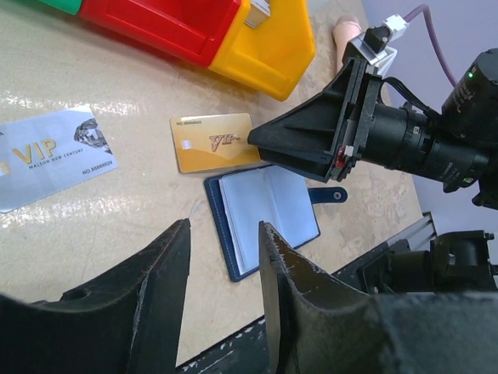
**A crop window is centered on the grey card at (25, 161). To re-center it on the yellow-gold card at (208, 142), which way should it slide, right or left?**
Right

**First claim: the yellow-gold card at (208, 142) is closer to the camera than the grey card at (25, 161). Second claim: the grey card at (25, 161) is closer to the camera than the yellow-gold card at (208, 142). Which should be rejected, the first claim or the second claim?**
The first claim

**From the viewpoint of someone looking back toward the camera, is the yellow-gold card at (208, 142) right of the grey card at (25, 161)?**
No

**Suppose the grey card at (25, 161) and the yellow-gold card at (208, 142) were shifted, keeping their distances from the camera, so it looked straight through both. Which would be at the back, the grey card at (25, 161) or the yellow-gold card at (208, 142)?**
The yellow-gold card

